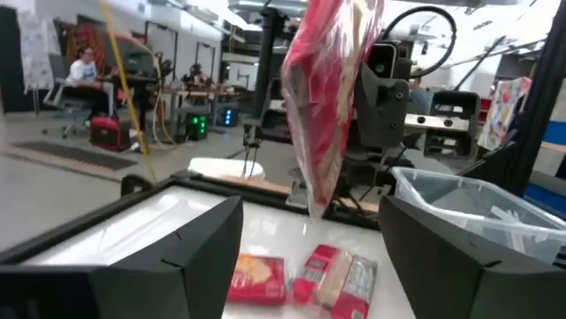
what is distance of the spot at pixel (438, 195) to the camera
0.575 m or so.

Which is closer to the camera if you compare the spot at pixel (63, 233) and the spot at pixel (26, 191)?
It looks like the spot at pixel (63, 233) is nearer.

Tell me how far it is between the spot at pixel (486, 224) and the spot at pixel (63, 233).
The distance is about 0.578 m.

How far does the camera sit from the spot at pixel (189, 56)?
Roughly 5.084 m from the viewpoint.

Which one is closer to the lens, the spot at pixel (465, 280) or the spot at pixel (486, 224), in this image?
It looks like the spot at pixel (465, 280) is nearer.

